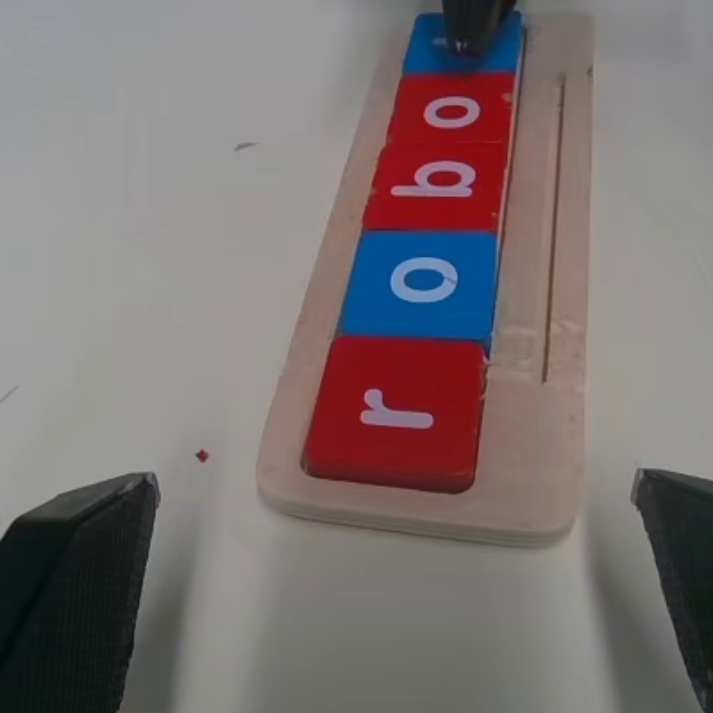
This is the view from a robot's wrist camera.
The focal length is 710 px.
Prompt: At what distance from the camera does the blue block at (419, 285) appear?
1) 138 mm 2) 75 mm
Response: 1) 138 mm

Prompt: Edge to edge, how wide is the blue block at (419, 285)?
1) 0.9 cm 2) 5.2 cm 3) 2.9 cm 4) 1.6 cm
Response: 3) 2.9 cm

